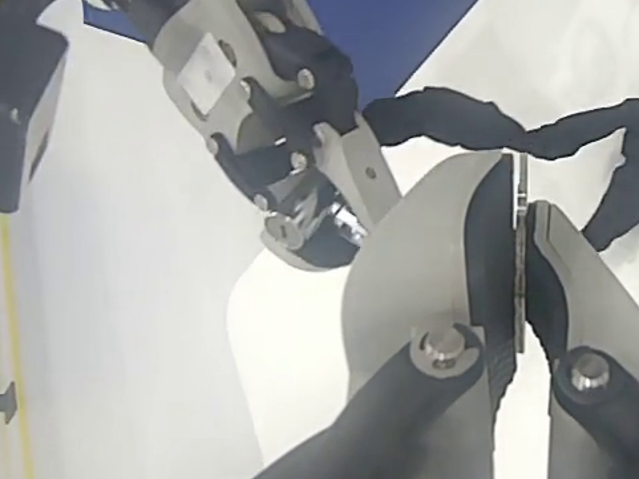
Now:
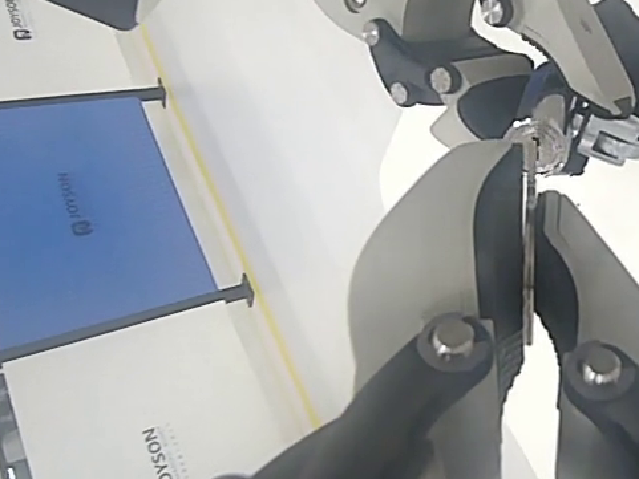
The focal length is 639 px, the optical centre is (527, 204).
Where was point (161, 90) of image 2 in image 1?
out of view
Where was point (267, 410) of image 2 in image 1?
out of view
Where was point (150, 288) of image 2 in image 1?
out of view
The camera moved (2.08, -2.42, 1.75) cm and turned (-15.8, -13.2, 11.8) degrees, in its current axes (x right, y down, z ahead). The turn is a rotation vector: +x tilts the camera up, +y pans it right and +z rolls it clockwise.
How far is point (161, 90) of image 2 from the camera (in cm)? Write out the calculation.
Same point in image 1: out of view, so can't triangulate
Depth by eye ~ 381.8 cm
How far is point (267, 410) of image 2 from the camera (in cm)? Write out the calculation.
Same point in image 1: out of view, so can't triangulate
Depth by eye ~ 313.9 cm
